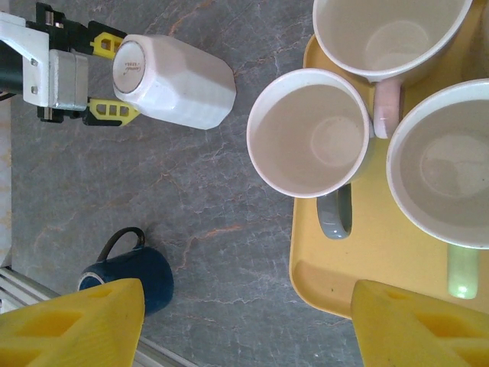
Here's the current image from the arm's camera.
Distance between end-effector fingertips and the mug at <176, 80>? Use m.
around 0.220 metres
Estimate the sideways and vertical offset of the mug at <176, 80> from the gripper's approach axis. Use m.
left by 0.064 metres; up by 0.037 metres
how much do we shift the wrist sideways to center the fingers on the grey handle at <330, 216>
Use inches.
right by 2.1 inches
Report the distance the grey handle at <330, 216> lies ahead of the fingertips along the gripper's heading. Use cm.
around 9.9 centimetres
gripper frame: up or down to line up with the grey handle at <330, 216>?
down
